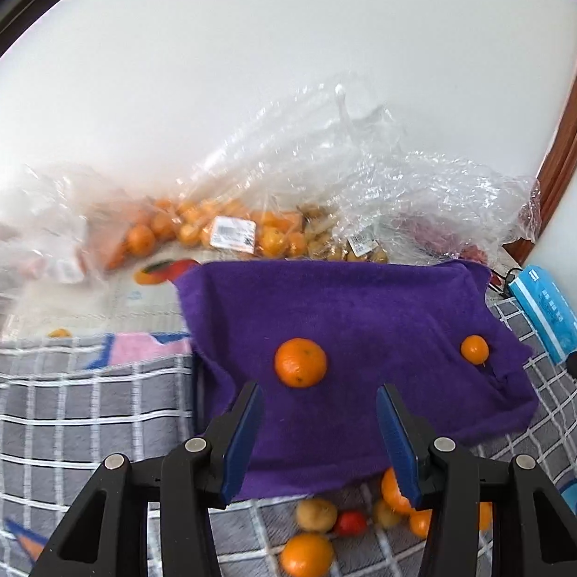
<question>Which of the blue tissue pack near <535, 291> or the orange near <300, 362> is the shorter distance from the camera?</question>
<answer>the orange</answer>
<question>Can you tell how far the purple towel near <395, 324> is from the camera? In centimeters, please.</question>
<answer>30.4 cm</answer>
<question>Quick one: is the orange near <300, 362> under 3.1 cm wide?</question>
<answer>nope</answer>
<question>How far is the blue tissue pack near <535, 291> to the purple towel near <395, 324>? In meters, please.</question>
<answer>0.258 m</answer>
